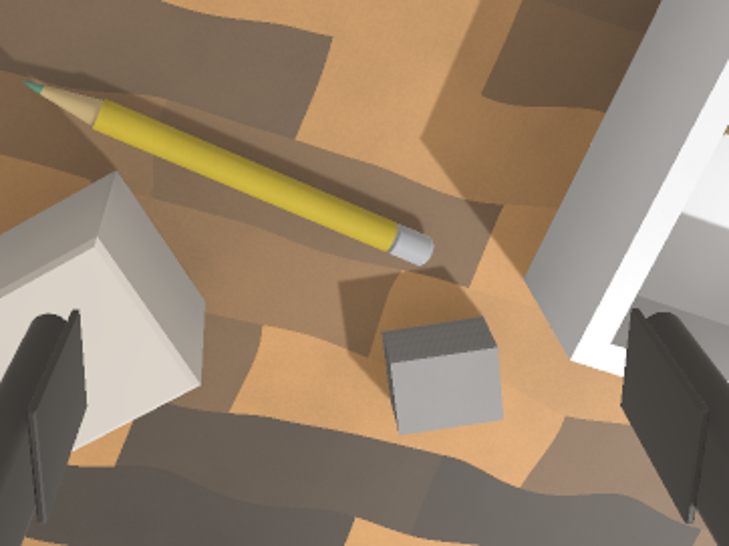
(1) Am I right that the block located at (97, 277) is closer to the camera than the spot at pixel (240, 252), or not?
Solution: Yes.
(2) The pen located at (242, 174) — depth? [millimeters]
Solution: 245 mm, roughly.
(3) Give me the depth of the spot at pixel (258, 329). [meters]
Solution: Close to 0.272 m.
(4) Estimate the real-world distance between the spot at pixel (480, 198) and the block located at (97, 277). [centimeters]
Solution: That's roughly 9.9 cm.
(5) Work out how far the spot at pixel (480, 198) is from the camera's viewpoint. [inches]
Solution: Close to 10.4 in.
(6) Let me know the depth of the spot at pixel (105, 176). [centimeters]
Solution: Depth: 24.7 cm.
